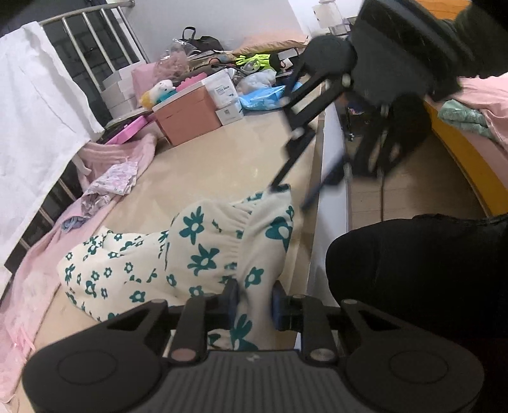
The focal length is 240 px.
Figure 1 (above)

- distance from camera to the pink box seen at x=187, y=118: 60.7 cm
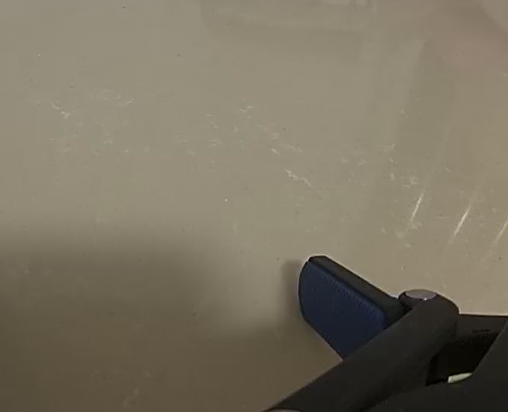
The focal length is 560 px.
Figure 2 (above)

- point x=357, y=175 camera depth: 23.7 cm
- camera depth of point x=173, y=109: 25.0 cm
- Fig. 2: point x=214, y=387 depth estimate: 16.1 cm
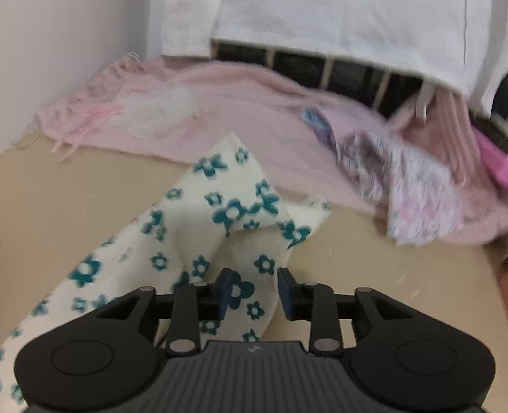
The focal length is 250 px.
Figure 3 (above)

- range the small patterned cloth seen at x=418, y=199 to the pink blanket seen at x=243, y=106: 32.5 cm
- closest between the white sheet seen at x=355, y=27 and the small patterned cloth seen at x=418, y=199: the small patterned cloth
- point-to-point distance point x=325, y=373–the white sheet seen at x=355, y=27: 53.3 cm
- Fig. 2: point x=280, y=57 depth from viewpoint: 29.3 cm
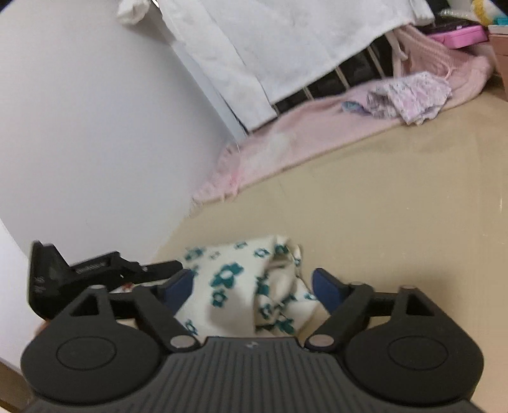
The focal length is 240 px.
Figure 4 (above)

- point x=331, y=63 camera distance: 58.1 cm
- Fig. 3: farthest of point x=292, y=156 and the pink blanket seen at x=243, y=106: the pink blanket seen at x=243, y=106
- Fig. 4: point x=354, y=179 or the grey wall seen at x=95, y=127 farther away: the grey wall seen at x=95, y=127
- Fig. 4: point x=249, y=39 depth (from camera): 60.6 cm
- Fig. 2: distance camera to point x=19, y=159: 21.1 cm
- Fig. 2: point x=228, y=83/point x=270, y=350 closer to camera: point x=270, y=350
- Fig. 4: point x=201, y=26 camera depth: 59.2 cm
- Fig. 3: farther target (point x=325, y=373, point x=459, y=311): point x=459, y=311
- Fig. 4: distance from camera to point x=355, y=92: 57.9 cm
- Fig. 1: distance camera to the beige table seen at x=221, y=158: 44.1 cm
